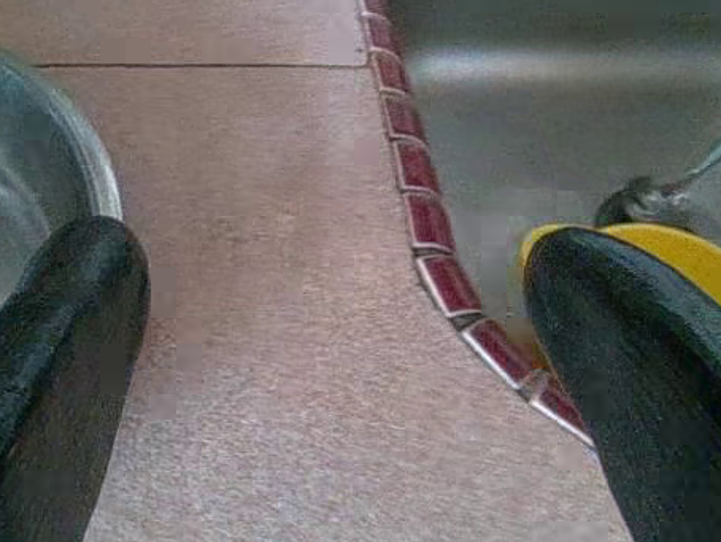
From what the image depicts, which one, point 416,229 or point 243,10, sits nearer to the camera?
point 416,229

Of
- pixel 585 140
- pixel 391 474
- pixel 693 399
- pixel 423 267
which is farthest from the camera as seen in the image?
pixel 585 140

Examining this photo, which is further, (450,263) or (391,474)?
(450,263)

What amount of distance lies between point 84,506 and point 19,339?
2.3 centimetres

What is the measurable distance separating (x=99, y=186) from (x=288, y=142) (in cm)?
6.6

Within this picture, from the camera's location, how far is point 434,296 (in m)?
0.167

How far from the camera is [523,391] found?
6.12 inches

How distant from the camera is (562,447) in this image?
0.150 meters

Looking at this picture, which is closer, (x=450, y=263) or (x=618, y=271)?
(x=618, y=271)

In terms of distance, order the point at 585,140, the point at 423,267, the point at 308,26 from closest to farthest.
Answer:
the point at 423,267, the point at 308,26, the point at 585,140

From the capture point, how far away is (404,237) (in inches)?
6.96

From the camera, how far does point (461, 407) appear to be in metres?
0.152

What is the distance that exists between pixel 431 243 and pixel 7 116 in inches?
4.55

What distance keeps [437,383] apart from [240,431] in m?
0.047

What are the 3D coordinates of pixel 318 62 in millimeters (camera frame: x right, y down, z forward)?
(-14, -69, 210)

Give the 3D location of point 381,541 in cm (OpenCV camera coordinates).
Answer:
(0.4, 5.5, 13.4)

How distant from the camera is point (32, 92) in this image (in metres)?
0.149

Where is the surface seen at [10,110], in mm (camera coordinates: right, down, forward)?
(-89, -41, 154)

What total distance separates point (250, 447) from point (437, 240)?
0.075 metres

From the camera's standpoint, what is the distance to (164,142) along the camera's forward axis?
0.602ft

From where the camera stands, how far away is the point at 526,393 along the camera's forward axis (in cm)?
15.5

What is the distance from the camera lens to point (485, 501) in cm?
14.1

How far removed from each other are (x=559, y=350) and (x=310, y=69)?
0.464ft
